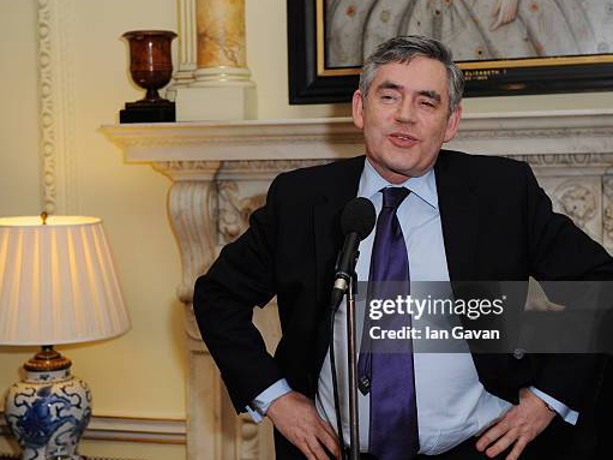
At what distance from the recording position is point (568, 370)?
2.10m

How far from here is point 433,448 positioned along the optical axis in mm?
2087

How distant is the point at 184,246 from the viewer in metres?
3.23

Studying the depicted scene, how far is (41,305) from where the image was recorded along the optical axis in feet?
9.68

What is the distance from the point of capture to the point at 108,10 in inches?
132

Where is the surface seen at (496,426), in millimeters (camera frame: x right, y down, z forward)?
(379, 394, 2091)

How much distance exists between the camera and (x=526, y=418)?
2.10 meters

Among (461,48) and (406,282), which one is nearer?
(406,282)

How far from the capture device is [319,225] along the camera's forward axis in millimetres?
2167

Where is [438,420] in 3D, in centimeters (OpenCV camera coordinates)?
(26, 38, 207)

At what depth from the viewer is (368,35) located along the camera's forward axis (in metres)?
3.10

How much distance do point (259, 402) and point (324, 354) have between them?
0.19 m

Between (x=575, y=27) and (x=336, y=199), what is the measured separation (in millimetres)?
1138

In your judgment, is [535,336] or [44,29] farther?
[44,29]

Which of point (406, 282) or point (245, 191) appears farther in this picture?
point (245, 191)

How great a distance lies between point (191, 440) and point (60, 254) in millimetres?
773

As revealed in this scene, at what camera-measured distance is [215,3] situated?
3100mm

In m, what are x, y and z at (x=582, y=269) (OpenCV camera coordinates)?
(0.55, 0.08, 2.10)

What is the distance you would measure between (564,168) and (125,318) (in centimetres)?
135

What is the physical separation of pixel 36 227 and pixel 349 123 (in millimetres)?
936

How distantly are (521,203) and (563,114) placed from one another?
70cm
